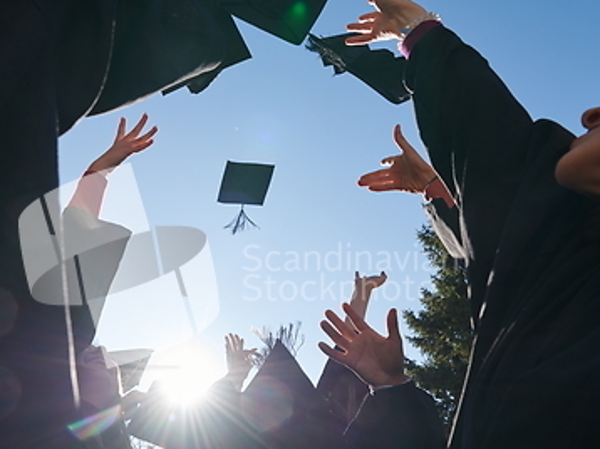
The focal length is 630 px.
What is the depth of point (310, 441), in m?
0.674
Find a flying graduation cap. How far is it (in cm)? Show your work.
Pixel: (364, 64)
Edge pixels: (309, 37), (411, 96)
Span in pixels = sqrt((411 - 309)**2 + (96 - 37)**2) = 118 px
Physical span ~ 25.0 cm
Depth = focal length * physical span / span in pixels = 630 * 25.0 / 118 = 133.5 cm
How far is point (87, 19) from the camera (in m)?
0.375
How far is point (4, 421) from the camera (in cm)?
28.6
